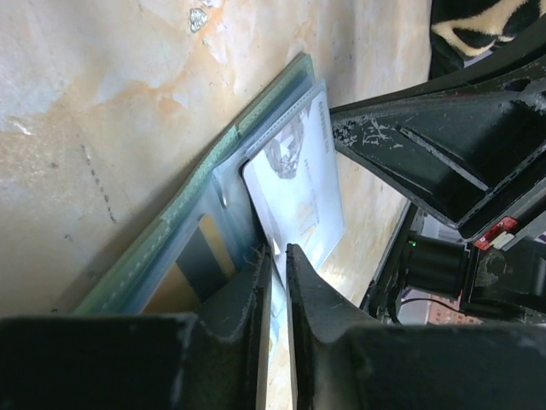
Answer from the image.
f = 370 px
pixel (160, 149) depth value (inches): 4.0
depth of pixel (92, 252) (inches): 3.5
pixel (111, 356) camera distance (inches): 1.4
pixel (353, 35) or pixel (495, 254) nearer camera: pixel (353, 35)
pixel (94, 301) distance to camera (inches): 3.5
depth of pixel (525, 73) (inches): 5.6
